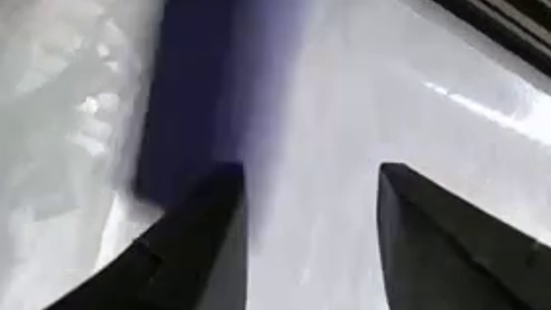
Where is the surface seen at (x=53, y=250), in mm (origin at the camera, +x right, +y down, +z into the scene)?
(-87, 37, 251)

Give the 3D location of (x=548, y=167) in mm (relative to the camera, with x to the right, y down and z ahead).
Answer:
(197, 8, 475)

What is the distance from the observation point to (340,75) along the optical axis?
37.8 cm

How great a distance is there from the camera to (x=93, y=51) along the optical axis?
11.29 inches

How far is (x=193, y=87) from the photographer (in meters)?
0.110

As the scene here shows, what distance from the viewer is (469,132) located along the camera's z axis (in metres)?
0.434

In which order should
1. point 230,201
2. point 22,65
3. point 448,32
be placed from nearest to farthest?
point 230,201, point 22,65, point 448,32

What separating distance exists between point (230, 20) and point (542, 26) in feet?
1.533

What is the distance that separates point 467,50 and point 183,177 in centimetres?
39.2

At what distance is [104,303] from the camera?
6.3 centimetres

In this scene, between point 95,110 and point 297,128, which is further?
point 297,128

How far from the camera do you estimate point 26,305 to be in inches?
9.43

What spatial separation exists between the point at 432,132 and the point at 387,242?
0.323 metres

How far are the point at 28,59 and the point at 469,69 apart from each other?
1.018ft

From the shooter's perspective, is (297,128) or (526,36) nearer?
(297,128)

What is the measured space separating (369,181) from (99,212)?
16.1 cm

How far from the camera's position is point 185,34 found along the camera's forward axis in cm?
11.1

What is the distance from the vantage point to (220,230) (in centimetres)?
8.2

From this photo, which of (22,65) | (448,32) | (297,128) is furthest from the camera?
(448,32)

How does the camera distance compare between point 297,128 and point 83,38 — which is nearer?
point 83,38

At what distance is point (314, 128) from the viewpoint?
1.160ft

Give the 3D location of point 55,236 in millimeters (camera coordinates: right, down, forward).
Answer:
(-87, 32, 253)

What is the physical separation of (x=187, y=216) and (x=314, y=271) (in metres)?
0.247
